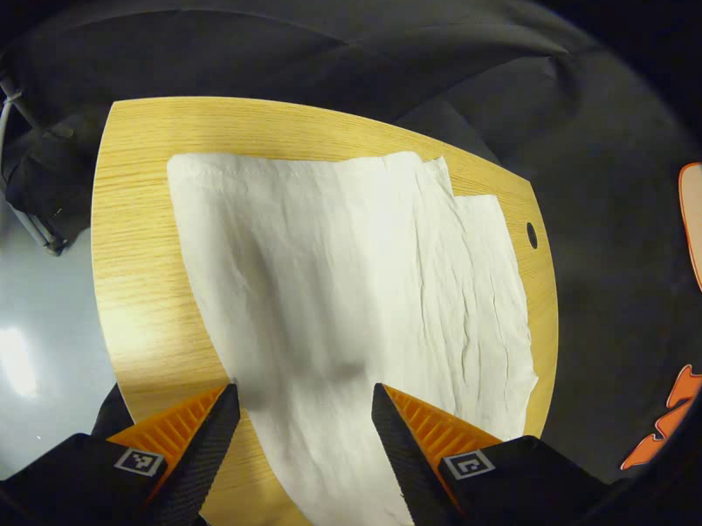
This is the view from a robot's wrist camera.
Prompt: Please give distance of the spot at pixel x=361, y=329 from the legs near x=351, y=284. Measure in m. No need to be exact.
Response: about 0.04 metres

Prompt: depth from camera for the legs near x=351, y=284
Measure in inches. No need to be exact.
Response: about 8 inches

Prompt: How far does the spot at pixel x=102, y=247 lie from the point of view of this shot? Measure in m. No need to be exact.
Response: about 0.11 metres

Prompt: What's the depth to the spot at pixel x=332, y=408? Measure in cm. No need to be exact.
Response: about 16 centimetres

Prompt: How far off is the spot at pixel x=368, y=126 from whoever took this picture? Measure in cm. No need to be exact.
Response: about 24 centimetres

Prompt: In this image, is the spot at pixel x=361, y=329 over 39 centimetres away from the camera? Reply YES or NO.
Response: NO

